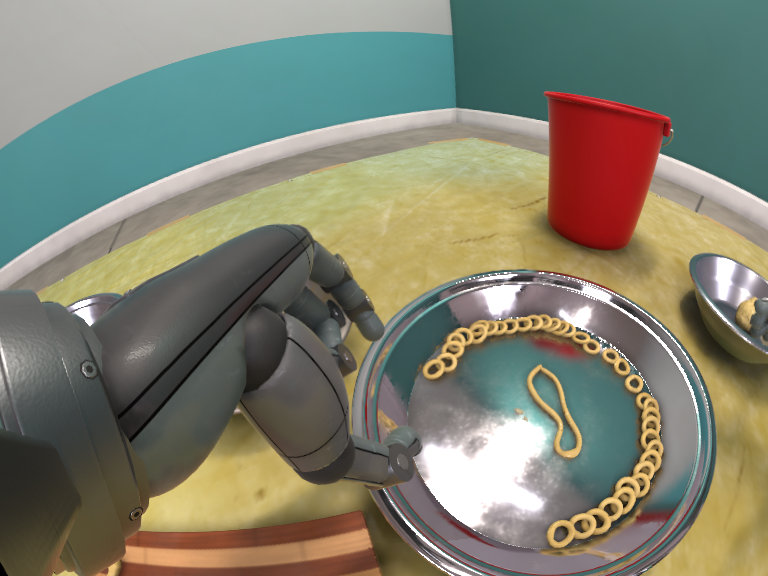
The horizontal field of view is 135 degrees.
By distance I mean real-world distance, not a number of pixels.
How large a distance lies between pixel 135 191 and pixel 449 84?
1862 millimetres

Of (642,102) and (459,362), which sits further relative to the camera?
(642,102)

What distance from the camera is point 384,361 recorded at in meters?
0.346

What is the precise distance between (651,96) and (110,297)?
1.895m

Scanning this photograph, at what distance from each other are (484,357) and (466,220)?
398 mm

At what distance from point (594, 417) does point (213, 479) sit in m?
0.423

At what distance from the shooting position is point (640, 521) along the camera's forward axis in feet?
0.569

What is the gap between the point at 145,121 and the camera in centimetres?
100.5

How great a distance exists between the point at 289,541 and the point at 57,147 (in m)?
1.656

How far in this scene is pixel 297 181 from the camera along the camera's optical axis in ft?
3.517

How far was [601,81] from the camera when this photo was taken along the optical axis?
3.376 feet

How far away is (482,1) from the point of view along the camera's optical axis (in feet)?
4.162

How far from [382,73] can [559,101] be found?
1.373m

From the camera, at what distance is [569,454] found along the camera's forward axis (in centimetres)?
25.9

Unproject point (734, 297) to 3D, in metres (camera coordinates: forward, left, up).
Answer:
(0.366, -0.681, -0.018)

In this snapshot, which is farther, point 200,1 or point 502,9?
point 502,9

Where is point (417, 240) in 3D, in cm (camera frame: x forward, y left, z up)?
(63.9, -6.6, 9.4)

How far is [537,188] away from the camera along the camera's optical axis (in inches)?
33.34

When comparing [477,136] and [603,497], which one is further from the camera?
[477,136]

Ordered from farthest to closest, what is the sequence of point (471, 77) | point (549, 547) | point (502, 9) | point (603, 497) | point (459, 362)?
1. point (471, 77)
2. point (502, 9)
3. point (459, 362)
4. point (603, 497)
5. point (549, 547)

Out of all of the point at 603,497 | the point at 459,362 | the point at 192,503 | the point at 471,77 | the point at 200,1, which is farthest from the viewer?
the point at 471,77

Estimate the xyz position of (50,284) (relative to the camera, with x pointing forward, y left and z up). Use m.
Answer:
(0.726, 1.197, 0.013)

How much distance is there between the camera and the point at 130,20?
720 millimetres
